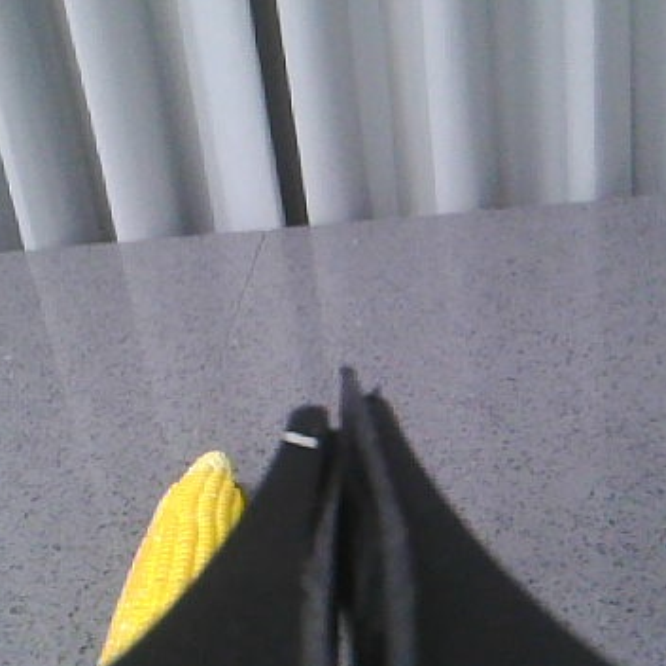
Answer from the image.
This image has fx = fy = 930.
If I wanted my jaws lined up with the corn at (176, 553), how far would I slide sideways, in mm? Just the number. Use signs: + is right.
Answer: -65
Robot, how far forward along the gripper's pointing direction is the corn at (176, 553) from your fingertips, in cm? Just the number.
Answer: 20.7
